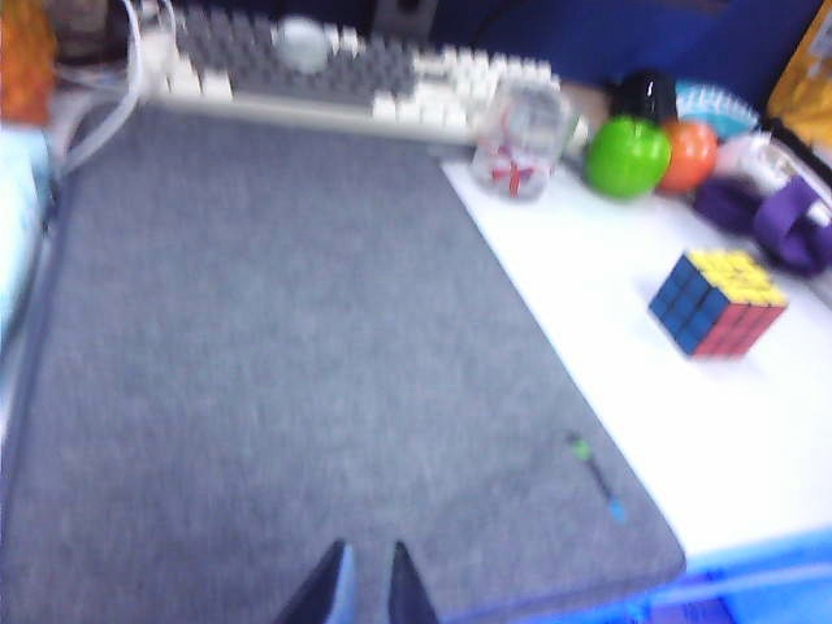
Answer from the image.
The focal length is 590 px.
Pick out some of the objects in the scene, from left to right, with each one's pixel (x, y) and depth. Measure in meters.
- light blue cloth: [25, 168], 0.346 m
- white cable: [90, 144], 0.399 m
- white keyboard: [224, 63], 0.504 m
- gray felt mat: [263, 347], 0.304 m
- clear glass cup: [527, 129], 0.503 m
- green and blue stick: [580, 449], 0.305 m
- green apple: [628, 156], 0.571 m
- orange ball: [693, 143], 0.613 m
- rubik's cube: [711, 303], 0.414 m
- purple strap: [780, 224], 0.548 m

